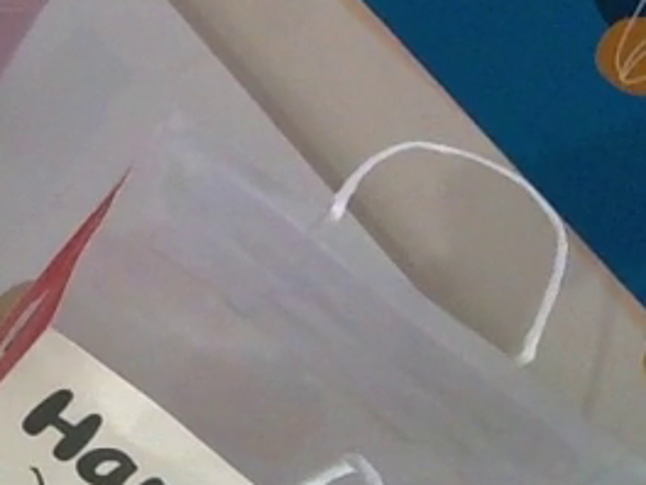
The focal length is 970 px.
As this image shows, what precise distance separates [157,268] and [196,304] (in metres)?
0.02

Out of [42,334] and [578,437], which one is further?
[578,437]

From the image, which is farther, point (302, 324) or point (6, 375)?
point (302, 324)

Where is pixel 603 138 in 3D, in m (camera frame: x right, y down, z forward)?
(0.219, -0.085, 0.804)

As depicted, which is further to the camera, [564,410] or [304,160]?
[304,160]

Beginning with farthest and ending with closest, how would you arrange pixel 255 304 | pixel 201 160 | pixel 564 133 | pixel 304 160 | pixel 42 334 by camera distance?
pixel 304 160, pixel 564 133, pixel 255 304, pixel 201 160, pixel 42 334

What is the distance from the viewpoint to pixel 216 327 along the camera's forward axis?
13.24 inches

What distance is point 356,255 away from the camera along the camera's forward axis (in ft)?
1.05

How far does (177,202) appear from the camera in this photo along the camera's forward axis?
0.31 m

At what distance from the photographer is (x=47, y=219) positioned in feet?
2.02

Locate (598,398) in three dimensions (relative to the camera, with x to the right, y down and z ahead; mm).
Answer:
(222, 125, 855)

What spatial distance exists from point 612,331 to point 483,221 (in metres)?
0.13

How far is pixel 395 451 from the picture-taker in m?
0.35

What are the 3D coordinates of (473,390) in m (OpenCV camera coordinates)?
(0.048, 0.048, 0.337)

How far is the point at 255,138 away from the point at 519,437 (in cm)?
54.7

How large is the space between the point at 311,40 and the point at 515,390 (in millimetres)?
626

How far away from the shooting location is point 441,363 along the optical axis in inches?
13.12

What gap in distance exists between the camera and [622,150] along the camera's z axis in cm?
79.9

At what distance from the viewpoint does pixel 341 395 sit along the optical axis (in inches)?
13.58

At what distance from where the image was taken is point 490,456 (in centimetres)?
34.9

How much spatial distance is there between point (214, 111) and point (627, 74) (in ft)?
1.10

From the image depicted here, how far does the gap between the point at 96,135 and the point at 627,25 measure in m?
0.42

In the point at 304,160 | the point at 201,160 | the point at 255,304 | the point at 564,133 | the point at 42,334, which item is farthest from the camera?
the point at 304,160
